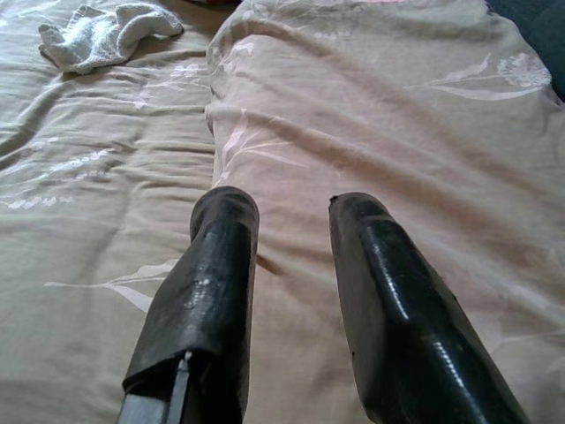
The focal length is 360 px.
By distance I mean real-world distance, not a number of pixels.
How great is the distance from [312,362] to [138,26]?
60.0cm

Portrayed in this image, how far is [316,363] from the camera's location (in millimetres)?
179

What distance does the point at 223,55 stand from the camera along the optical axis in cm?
46.2

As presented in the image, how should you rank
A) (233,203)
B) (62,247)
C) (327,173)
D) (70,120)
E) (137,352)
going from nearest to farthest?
1. (137,352)
2. (233,203)
3. (327,173)
4. (62,247)
5. (70,120)

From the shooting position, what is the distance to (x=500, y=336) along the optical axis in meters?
0.21

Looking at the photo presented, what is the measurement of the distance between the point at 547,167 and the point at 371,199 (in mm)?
294

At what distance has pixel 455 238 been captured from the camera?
0.797 feet

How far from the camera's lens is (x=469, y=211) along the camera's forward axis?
0.26 meters

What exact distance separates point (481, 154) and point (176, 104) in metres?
0.40

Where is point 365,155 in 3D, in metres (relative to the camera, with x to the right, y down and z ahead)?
(0.068, -0.043, 0.280)

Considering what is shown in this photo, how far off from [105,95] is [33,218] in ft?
0.73

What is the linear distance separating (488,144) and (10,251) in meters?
0.47

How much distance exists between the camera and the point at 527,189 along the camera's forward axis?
0.28 meters

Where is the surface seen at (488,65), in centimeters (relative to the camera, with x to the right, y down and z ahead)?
(22.4, -15.4, 37.1)

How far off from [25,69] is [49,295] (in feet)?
1.30

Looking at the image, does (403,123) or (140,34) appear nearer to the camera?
(403,123)

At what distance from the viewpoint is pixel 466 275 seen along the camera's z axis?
0.755 feet

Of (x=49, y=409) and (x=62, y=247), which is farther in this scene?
(x=62, y=247)

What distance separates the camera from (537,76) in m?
0.37

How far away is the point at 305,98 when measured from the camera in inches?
13.16

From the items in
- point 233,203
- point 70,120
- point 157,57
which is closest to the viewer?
point 233,203

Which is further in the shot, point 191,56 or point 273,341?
point 191,56

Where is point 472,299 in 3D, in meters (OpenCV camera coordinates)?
(0.123, 0.056, 0.222)
